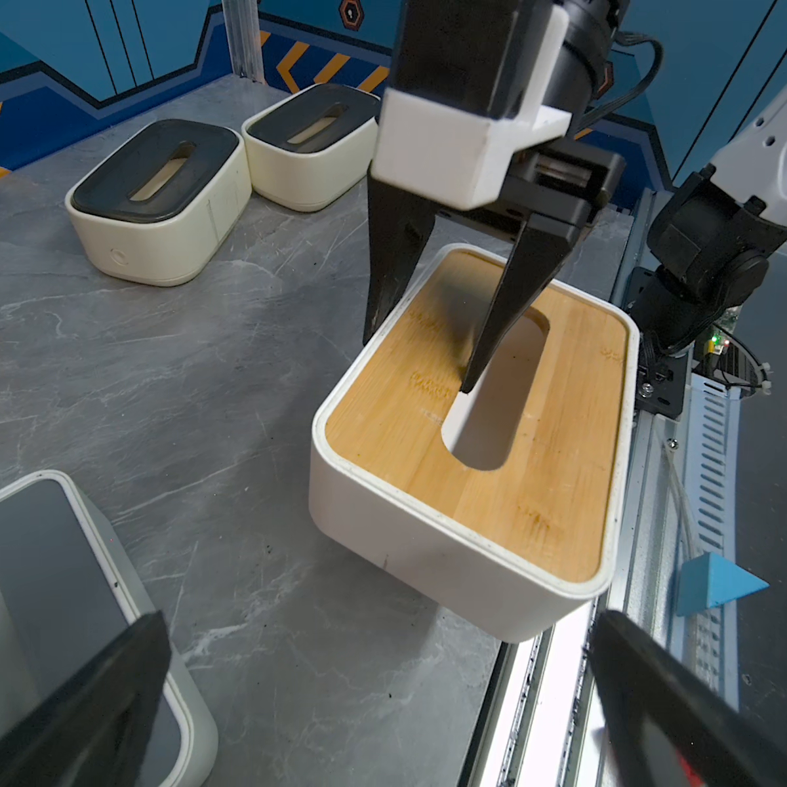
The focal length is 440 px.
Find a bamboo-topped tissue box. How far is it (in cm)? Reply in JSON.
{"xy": [469, 490], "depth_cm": 16.9}
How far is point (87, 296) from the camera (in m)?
0.429
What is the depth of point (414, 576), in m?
0.185
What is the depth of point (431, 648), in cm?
27.5
